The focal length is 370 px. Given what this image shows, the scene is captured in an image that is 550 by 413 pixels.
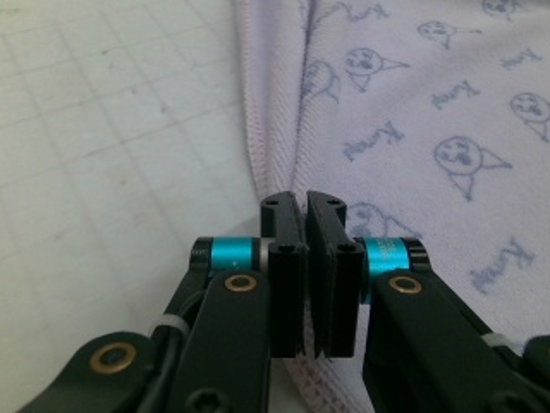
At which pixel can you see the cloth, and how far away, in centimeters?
(458,129), 15.8 centimeters

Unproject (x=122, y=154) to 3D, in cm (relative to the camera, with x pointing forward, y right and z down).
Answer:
(12.4, -5.1, -1.8)

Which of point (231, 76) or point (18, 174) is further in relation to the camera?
point (231, 76)

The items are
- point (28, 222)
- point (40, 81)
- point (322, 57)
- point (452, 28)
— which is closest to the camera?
point (28, 222)

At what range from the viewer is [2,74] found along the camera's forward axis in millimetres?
133

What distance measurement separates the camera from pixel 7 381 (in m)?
0.085

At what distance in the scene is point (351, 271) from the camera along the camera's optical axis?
76 millimetres

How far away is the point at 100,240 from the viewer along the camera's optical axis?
0.107 m

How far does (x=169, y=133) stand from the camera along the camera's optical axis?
0.431 feet

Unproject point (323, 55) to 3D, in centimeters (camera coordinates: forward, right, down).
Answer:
(15.9, 2.1, -6.4)

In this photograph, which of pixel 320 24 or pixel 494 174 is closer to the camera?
pixel 494 174

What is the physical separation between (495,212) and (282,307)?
0.093m

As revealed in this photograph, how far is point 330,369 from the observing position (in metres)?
0.084

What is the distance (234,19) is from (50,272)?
0.444 feet

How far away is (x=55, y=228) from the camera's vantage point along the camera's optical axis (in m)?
0.106

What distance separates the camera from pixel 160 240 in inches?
4.34

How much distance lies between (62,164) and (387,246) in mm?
102

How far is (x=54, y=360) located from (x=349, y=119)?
0.122 metres
